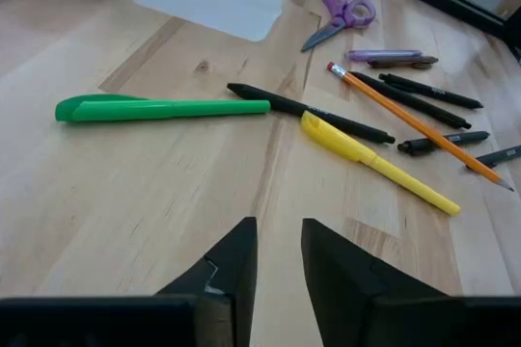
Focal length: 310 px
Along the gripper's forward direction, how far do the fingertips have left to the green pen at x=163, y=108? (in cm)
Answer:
10.3 cm.
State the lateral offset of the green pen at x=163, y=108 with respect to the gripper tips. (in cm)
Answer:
Left 6.6 cm.
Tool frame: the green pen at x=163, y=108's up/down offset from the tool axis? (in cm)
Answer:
Up 2.9 cm.
